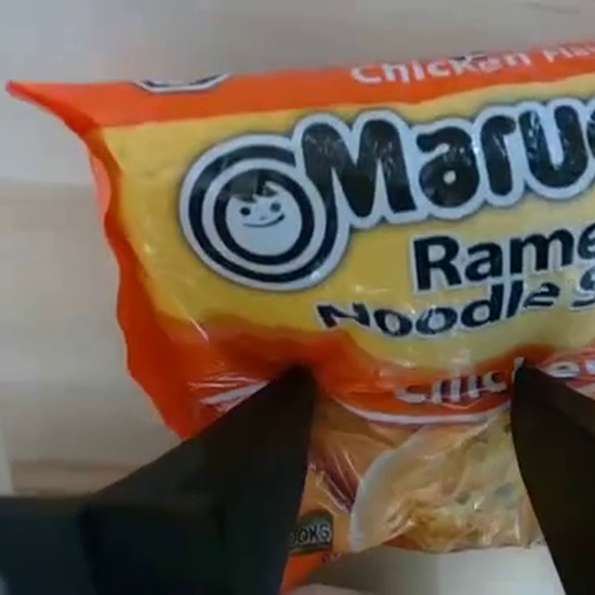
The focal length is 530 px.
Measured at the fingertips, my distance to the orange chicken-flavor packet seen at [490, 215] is 4.5 cm.
